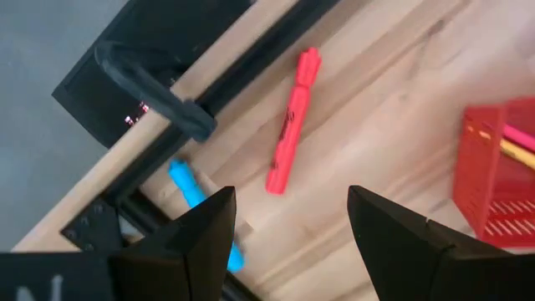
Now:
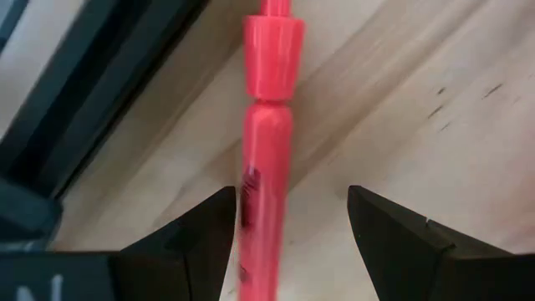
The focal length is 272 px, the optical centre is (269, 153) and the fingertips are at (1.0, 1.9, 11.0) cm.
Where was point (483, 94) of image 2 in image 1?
[399, 98]
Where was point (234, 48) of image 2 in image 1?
[291, 68]
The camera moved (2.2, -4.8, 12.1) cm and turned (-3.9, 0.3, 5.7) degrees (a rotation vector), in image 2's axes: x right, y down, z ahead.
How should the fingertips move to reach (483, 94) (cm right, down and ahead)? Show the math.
In image 1: (399, 98)
Lens distortion: small
Corrected for the turn = (399, 98) rotated by (3.9, -0.3, -5.7) degrees = (392, 66)
Parallax in x = 392 − 483 = -91 px
Pixels from centre = 392 − 269 = 123 px
Depth = (focal length × move right − pixels from centre × move ahead) / parallax = (272 × 2.2 − 123 × 12.1) / (-91) = (598.4 − 1488.3) / (-91) = -889.9 / (-91) = 9.8 cm
Right of the camera = (x − centre x) × depth / focal length = (483 − 269) × 9.8 / 272 = 7.7 cm
Down from the camera = (y − centre y) × depth / focal length = (94 − 153) × 9.8 / 272 = -2.1 cm
From the fingertips = (right, down, depth) − fingertips = (7.7, -2.1, 9.8) − (1.0, 1.9, 11.0) = (6.7, -4.0, -1.2) cm
Between the fingers? no
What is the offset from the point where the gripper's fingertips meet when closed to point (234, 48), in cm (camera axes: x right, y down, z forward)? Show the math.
In image 1: (291, 68)
Lens distortion: small
Corrected for the turn = (291, 68) rotated by (3.9, -0.3, -5.7) degrees = (280, 46)
Parallax in x = 280 − 234 = 46 px
Pixels from centre = 280 − 269 = 11 px
Depth = (focal length × move right − pixels from centre × move ahead) / parallax = (272 × 2.2 − 11 × 12.1) / 46 = (598.4 − 133.1) / 46 = 465.3 / 46 = 10.1 cm
Right of the camera = (x − centre x) × depth / focal length = (234 − 269) × 10.1 / 272 = -1.3 cm
Down from the camera = (y − centre y) × depth / focal length = (48 − 153) × 10.1 / 272 = -3.9 cm
From the fingertips = (right, down, depth) − fingertips = (-1.3, -3.9, 10.1) − (1.0, 1.9, 11.0) = (-2.3, -5.8, -0.9) cm
Between the fingers? no
